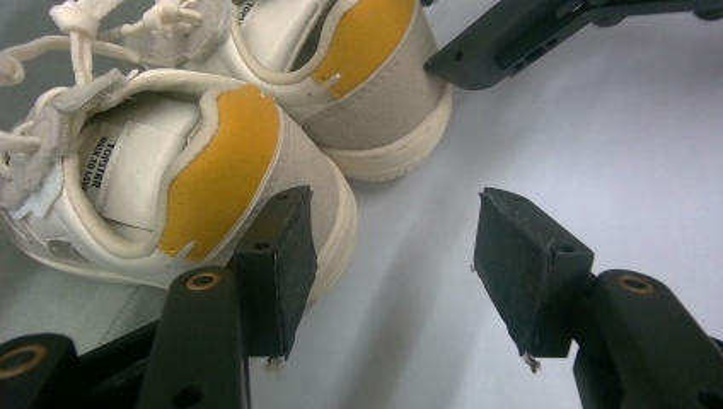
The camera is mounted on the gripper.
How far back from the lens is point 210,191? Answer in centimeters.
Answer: 9.6 cm
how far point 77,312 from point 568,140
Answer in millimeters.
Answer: 229 mm
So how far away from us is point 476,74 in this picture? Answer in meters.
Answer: 0.115 m
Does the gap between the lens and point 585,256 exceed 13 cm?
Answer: No
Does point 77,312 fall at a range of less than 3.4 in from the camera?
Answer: No
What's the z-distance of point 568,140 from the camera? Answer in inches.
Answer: 6.6 in
